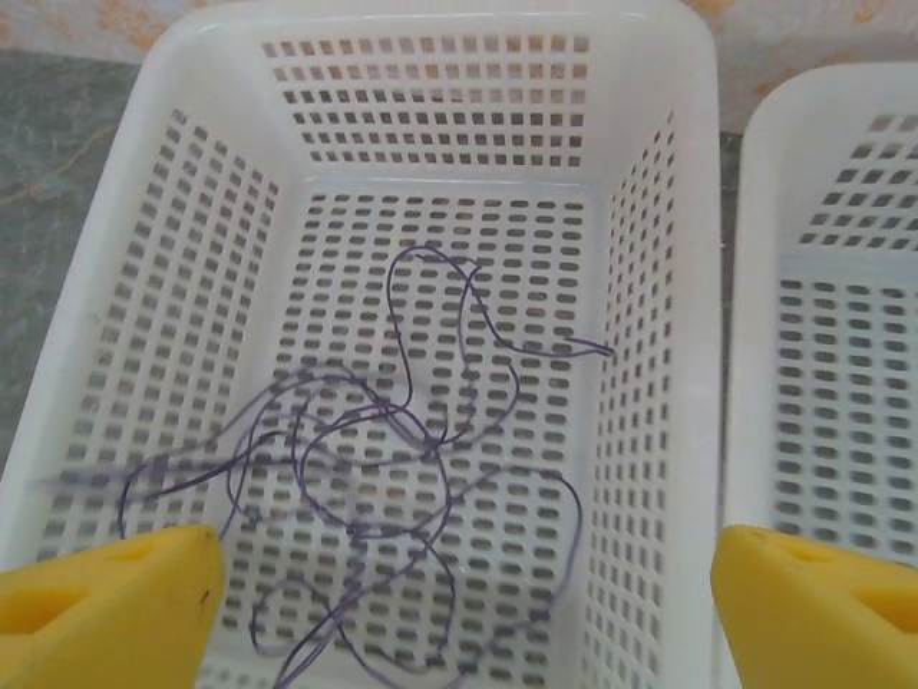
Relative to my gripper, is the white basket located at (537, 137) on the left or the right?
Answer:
Right.
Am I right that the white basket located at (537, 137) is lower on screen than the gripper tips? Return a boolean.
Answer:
False.
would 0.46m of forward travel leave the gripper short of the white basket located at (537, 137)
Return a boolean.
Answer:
False
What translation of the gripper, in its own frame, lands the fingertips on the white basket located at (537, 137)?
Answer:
Right: 0.039m, up: 0.038m, forward: 0.258m.
